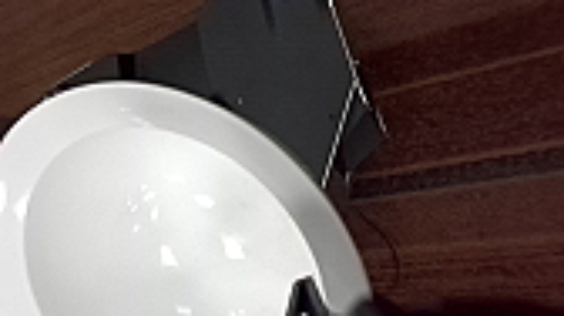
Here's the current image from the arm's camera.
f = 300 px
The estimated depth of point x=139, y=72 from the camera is 626 mm.
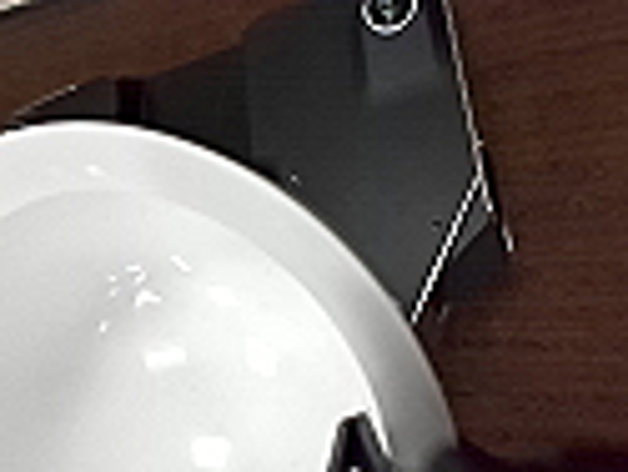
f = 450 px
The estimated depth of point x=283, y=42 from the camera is 490 mm.
